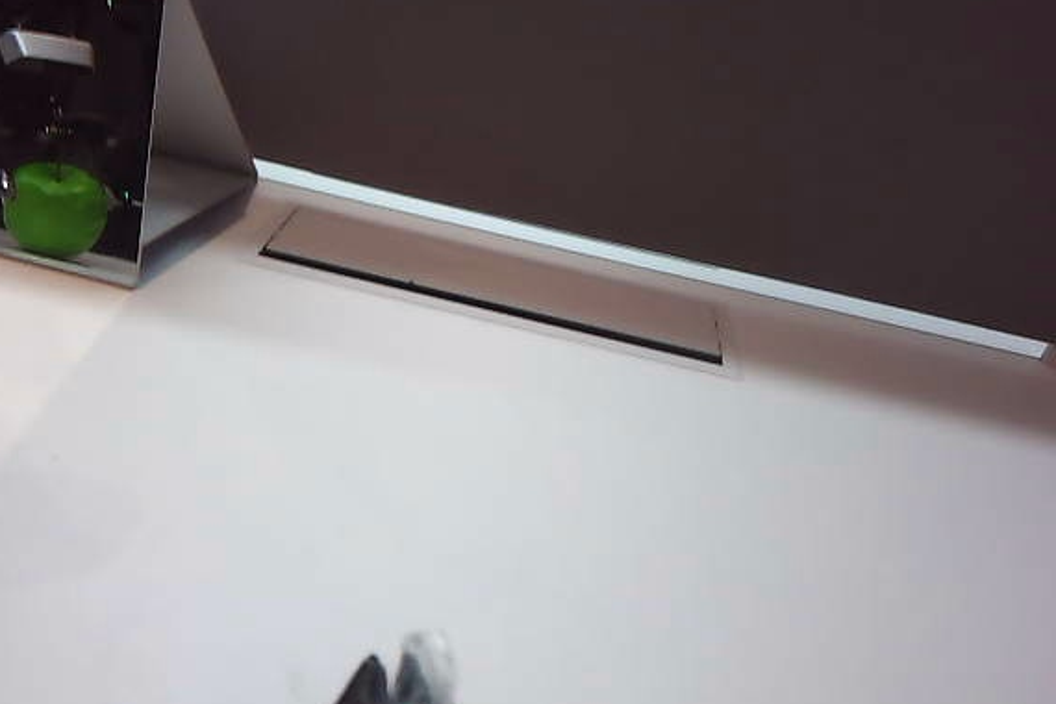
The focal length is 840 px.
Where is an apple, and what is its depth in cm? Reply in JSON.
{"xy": [58, 206], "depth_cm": 57.1}
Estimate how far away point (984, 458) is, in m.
0.61
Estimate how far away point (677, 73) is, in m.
0.67
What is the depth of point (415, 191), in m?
0.76
